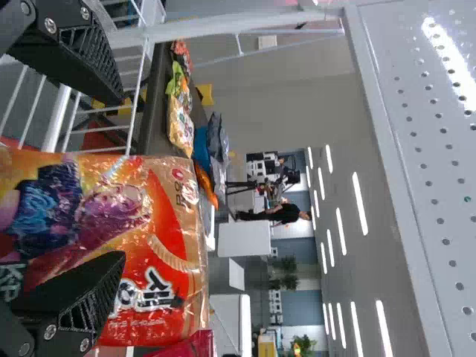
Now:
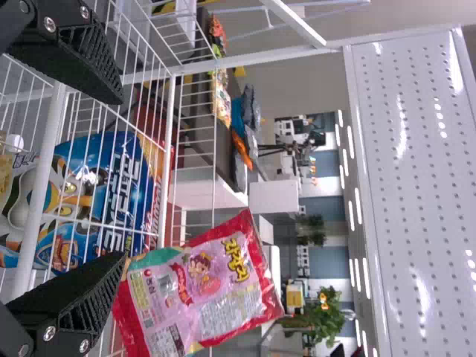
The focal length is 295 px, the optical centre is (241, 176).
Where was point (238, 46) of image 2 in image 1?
[205, 72]
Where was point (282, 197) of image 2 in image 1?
[253, 239]
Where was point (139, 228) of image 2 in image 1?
out of view
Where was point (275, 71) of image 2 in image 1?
[246, 101]
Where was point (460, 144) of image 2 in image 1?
out of view
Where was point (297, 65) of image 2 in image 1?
[269, 96]
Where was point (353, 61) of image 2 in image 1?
[364, 27]
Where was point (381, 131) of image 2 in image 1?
[427, 132]
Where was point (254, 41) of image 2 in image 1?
[223, 68]
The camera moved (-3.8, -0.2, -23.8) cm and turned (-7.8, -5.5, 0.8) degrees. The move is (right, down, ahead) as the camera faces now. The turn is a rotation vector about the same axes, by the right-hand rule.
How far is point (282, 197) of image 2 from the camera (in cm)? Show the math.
Same point in image 1: (253, 239)
Lens distortion: small
Without the rotation = (253, 239) rotated by (7.8, 5.5, -0.8) degrees = (282, 198)
Parallax in y = 198 - 197 = 1 px, too small to triangulate
Depth by eye: about 497.4 cm
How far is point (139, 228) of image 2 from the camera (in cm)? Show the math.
Same point in image 1: out of view, so can't triangulate
Depth by eye: about 49.9 cm
